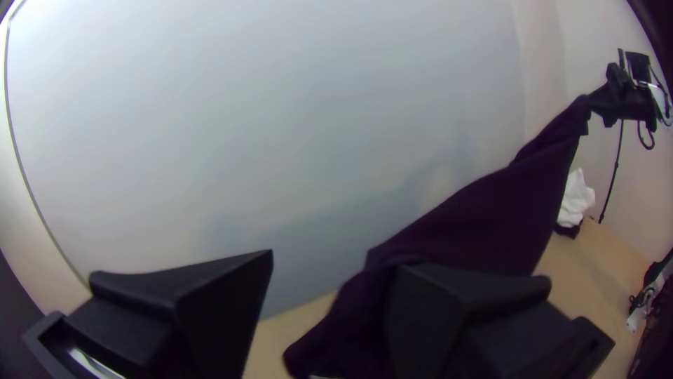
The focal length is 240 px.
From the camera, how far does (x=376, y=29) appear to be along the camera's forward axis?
0.481m

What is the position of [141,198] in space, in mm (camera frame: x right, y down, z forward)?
(-421, 10, 462)

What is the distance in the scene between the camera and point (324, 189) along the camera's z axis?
23.64 inches

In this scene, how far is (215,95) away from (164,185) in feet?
0.766

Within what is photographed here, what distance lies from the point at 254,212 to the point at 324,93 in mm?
322

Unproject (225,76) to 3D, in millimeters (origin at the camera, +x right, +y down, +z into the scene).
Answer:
(-196, -244, 434)

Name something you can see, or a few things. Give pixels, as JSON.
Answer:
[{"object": "t-shirt", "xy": [484, 217]}]

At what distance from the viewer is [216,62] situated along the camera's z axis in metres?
0.417

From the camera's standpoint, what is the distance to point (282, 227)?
1.975 feet

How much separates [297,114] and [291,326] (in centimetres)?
49.0

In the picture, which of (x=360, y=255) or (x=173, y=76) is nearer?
(x=173, y=76)

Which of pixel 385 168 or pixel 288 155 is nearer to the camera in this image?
pixel 288 155

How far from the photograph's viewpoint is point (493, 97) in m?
0.677

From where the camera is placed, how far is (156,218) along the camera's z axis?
491mm

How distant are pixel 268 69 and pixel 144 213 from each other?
447 mm

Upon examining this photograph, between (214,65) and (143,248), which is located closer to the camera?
(214,65)

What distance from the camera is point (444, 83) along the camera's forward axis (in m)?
0.593

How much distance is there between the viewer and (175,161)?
46.3cm
